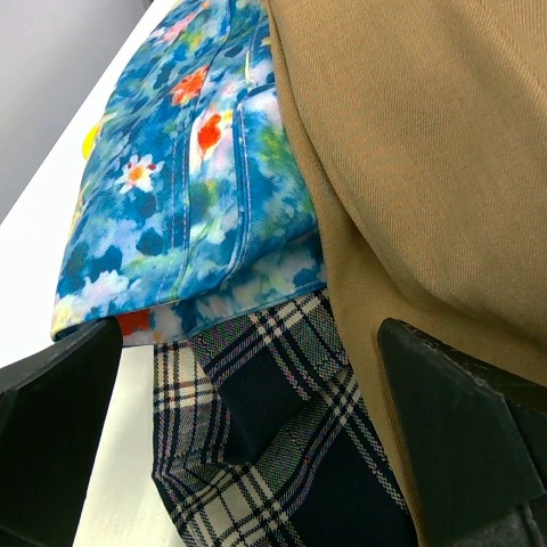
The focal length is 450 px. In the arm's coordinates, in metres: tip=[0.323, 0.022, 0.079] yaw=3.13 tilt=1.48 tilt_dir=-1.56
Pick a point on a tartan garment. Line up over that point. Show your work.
Tartan garment: pixel (270, 456)
Where the gripper would land: (254, 335)
Error right in the image ~ -0.002 m
Error up in the image ~ -0.030 m
Image right, in the arm's axes = (cos(yaw), sin(yaw)) = (cos(3.13), sin(3.13)) = (-1.000, 0.012)
Image up, in the arm's axes = (-sin(yaw), cos(yaw)) = (-0.012, -1.000)
Move = error right * image right + error up * image up = -0.002 * (-1.000, 0.012) + (-0.030) * (-0.012, -1.000) = (0.002, 0.030) m
Goal = tip + move = (0.323, 0.022) + (0.002, 0.030) = (0.325, 0.052) m
Distance to move = sqrt(0.002**2 + 0.030**2) = 0.030 m
Already lined up (within 0.02 m)? 0.030 >= 0.02, so no
